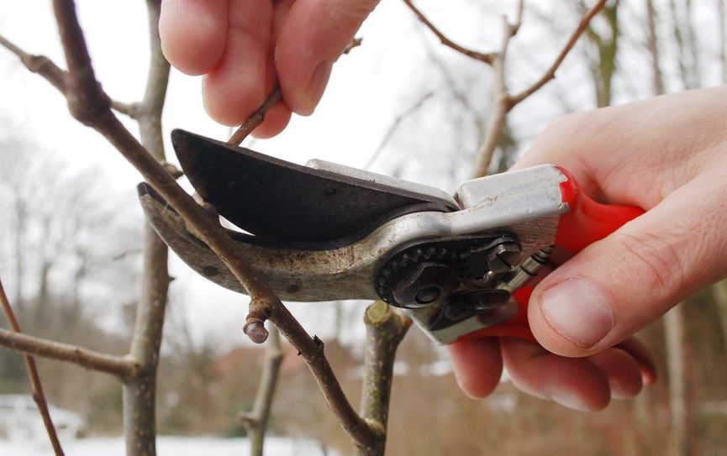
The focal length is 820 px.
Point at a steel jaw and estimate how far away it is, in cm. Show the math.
Pixel: (364, 243)
Edges: (149, 219), (552, 236)
Apparent size = sqrt((552 - 149)^2 + (236 - 219)^2) = 403 px
Real size ≈ 11.7 cm
Distance = focal length * real size / apparent size = 820 * 11.7 / 403 = 23.8 cm
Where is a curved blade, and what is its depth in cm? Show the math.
Pixel: (292, 193)
Edges: (184, 170), (456, 208)
Apparent size = sqrt((456 - 184)^2 + (208 - 170)^2) = 275 px
Real size ≈ 7.7 cm
Distance = focal length * real size / apparent size = 820 * 7.7 / 275 = 23.0 cm
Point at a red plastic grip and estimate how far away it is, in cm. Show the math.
Pixel: (570, 240)
Edges: (496, 336), (600, 203)
Apparent size = sqrt((600 - 496)^2 + (336 - 203)^2) = 169 px
Real size ≈ 5.4 cm
Distance = focal length * real size / apparent size = 820 * 5.4 / 169 = 26.2 cm
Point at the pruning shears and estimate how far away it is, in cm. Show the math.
Pixel: (387, 235)
Edges: (143, 206), (639, 214)
Apparent size = sqrt((639 - 143)^2 + (214 - 206)^2) = 496 px
Real size ≈ 14.4 cm
Distance = focal length * real size / apparent size = 820 * 14.4 / 496 = 23.8 cm
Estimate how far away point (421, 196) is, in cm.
24.1
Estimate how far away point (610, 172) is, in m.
0.296
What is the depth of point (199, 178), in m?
0.213
